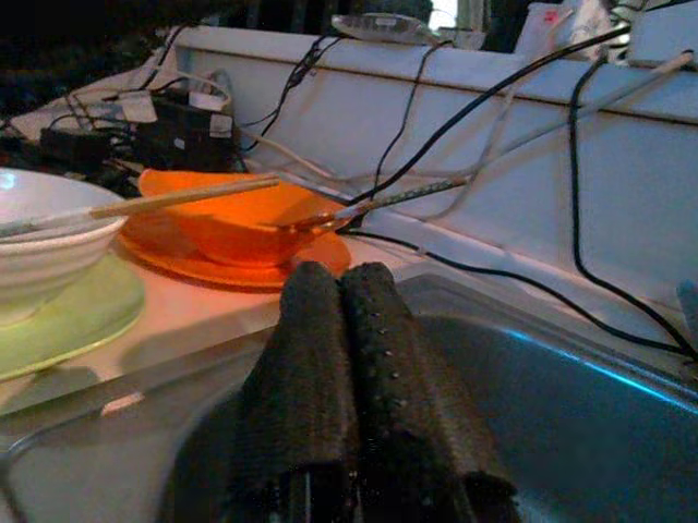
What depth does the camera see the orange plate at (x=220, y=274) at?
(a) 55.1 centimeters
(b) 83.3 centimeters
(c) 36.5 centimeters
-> c
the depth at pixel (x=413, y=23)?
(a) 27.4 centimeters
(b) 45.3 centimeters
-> b
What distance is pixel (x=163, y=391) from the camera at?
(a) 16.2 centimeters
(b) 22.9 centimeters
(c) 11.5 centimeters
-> b
